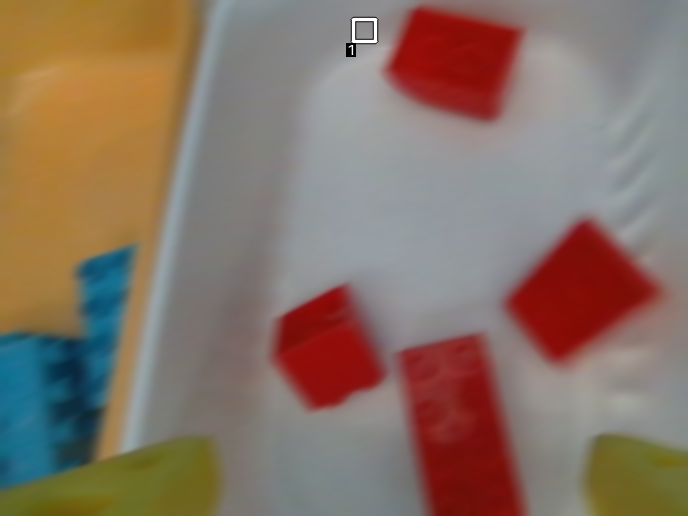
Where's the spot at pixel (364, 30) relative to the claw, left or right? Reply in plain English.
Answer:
Relative to the gripper, the spot at pixel (364, 30) is on the left.
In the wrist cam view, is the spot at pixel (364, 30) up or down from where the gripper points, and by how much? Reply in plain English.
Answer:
Looking through the wrist camera, the vertical separation between the gripper's forward line and the spot at pixel (364, 30) is 6.8 centimeters up.
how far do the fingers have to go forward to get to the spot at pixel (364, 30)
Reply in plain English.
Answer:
Looking down the gripper's axis, the fingertips are behind the spot at pixel (364, 30) by 17.5 centimeters.
